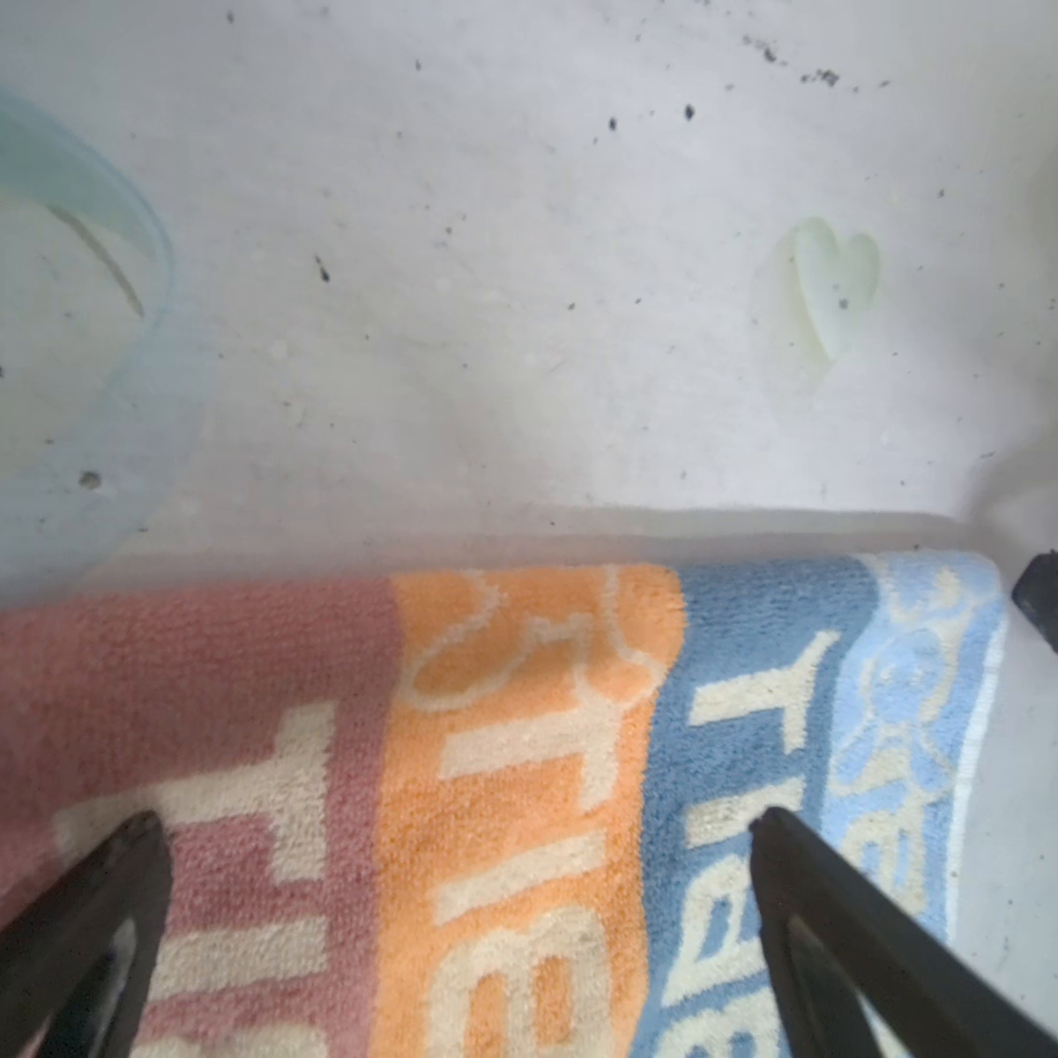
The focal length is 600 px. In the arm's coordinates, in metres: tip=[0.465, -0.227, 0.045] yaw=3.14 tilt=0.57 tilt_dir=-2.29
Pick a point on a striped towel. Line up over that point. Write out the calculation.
Striped towel: pixel (510, 733)
Going straight down, the gripper lands at: (412, 785)
Gap right in the image ≈ 0.020 m
Gap up in the image ≈ 0.007 m
Image right, in the arm's axes = (cos(yaw), sin(yaw)) = (cos(3.14), sin(3.14)) = (-1.000, 0.002)
Image up, in the arm's axes = (-sin(yaw), cos(yaw)) = (-0.002, -1.000)
Move = gap right × image right + gap up × image up = 0.020 × (-1.000, 0.002) + 0.007 × (-0.002, -1.000) = (-0.020, -0.007) m
Goal = tip + move = (0.465, -0.227) + (-0.020, -0.007) = (0.445, -0.234) m
Length of the move = √((-0.020)² + (-0.007)²) = 0.021 m
Lined up to begin with (within 0.02 m)? 0.021 ≥ 0.02, so no
